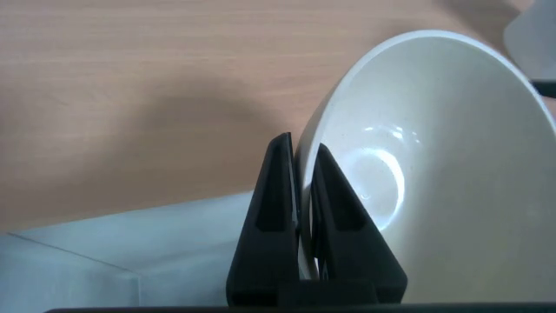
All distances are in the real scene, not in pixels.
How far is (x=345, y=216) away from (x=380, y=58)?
0.08 metres

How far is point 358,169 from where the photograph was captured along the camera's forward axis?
0.16 metres

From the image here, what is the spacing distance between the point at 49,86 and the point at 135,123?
0.261 feet

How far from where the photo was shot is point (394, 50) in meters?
0.12

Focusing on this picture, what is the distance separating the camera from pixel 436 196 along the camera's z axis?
168 millimetres

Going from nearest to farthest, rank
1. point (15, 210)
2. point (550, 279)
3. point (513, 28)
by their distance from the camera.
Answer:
1. point (550, 279)
2. point (15, 210)
3. point (513, 28)

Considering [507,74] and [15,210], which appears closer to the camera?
[507,74]

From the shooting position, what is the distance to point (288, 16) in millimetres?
354

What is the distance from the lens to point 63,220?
0.626ft

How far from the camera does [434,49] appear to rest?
125 mm

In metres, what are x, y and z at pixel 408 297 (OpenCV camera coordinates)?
(0.071, 0.076, 0.152)

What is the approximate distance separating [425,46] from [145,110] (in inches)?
8.55

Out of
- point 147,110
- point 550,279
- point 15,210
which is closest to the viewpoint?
point 550,279

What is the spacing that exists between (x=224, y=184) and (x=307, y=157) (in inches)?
5.93

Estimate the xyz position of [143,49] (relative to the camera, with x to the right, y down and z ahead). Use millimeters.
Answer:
(-133, -107, 278)

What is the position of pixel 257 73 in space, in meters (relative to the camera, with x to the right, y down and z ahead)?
(-0.021, -0.088, 0.295)

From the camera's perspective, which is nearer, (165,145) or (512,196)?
(512,196)

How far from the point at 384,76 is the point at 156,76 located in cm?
21.3

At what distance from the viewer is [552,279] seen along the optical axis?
124 mm

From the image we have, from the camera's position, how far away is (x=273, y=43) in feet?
1.06

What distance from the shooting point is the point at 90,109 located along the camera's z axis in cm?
23.4

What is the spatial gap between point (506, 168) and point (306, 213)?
126 millimetres

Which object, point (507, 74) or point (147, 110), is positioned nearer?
point (507, 74)
